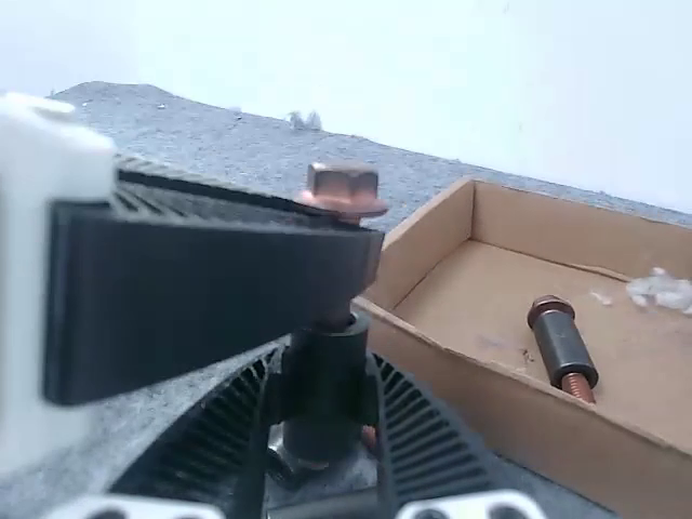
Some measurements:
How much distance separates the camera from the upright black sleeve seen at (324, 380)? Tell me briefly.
It's roughly 11.7 cm from the lens.

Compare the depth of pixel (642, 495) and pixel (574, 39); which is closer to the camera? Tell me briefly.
Pixel (642, 495) is closest.

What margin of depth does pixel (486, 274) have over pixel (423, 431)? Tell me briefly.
23.0 cm more distance.

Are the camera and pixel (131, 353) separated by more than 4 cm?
yes

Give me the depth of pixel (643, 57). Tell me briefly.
Looks like 40.6 cm.

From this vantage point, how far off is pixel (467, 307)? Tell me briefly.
29.4 cm from the camera.

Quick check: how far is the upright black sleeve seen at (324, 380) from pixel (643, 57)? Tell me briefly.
Approximately 42.8 cm.

